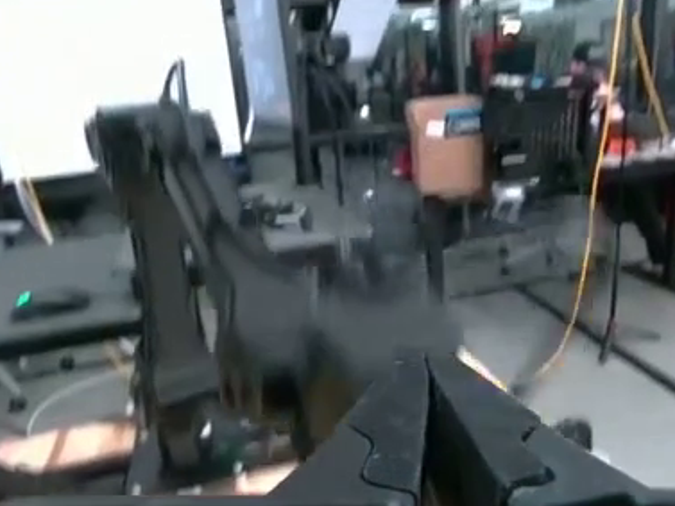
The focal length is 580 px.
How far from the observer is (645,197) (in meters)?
3.025

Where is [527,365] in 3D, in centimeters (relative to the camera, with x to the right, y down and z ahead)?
(82.7, 49.1, 245.0)

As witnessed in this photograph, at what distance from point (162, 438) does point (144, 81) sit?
8.865 feet

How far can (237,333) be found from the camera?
323 millimetres

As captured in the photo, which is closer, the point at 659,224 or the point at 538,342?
the point at 538,342

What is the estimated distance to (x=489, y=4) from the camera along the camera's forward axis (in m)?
3.430

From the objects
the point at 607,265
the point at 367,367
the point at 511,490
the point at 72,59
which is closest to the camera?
the point at 511,490

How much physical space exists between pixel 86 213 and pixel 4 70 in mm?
777

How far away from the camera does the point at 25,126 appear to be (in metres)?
2.914

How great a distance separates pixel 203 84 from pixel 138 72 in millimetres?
312

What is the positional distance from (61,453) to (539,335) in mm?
2382

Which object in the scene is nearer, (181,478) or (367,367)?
(367,367)

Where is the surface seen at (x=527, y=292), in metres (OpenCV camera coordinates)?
(1.086, 0.226, 3.231)

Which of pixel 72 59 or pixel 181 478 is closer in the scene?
pixel 181 478

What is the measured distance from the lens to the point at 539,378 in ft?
7.690

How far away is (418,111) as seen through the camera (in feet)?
7.736

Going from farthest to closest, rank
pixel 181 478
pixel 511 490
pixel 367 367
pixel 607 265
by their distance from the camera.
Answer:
pixel 607 265 → pixel 181 478 → pixel 367 367 → pixel 511 490

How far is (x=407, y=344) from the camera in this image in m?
0.239

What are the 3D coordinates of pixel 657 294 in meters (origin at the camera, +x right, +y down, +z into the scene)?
(1.733, 0.223, 3.001)

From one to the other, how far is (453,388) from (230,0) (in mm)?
3310

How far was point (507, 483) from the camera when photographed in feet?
0.192

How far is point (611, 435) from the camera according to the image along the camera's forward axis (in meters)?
1.926

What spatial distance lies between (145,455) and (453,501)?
0.660 meters
